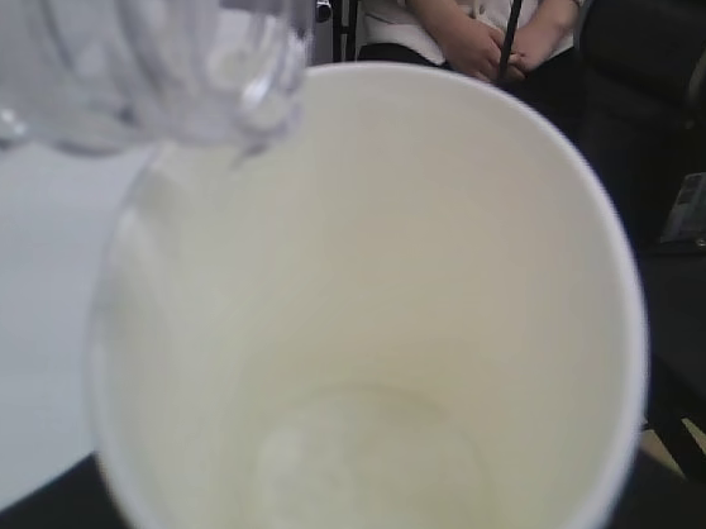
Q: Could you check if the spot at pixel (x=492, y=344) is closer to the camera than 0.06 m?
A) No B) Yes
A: A
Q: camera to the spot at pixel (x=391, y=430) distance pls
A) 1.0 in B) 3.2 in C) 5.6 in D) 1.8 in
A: C
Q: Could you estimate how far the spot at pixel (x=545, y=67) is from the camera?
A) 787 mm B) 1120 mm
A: B
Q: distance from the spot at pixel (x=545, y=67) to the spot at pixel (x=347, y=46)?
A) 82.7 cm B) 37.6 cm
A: B
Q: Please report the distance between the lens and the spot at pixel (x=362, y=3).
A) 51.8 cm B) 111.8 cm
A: B
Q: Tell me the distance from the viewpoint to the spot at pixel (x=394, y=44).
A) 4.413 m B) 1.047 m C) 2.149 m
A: B
